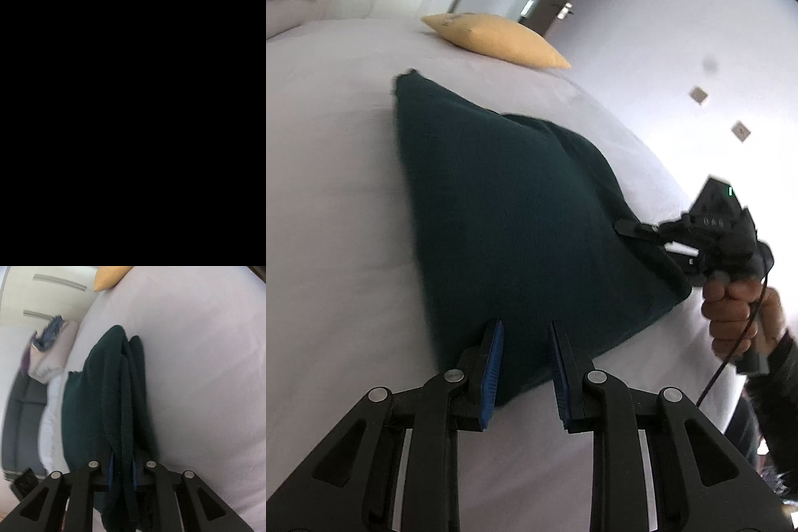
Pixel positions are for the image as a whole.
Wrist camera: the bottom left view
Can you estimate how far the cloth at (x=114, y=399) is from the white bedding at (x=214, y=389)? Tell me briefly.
As the crow flies, the white bedding at (x=214, y=389) to the cloth at (x=114, y=399) is 8.3 cm.

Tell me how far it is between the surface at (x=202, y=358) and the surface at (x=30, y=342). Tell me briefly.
Straight-line distance, the surface at (x=202, y=358) to the surface at (x=30, y=342): 145.0 cm.

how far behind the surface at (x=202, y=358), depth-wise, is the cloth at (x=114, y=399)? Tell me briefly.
The depth of the cloth at (x=114, y=399) exceeds that of the surface at (x=202, y=358) by 3.3 cm.

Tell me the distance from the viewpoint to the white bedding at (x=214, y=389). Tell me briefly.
The camera sees the white bedding at (x=214, y=389) at a depth of 6.9 cm.

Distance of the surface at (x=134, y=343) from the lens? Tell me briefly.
The distance from the camera to the surface at (x=134, y=343) is 14.7 cm.

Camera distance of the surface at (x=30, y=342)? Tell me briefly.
The estimated depth of the surface at (x=30, y=342) from the camera is 85.4 cm.

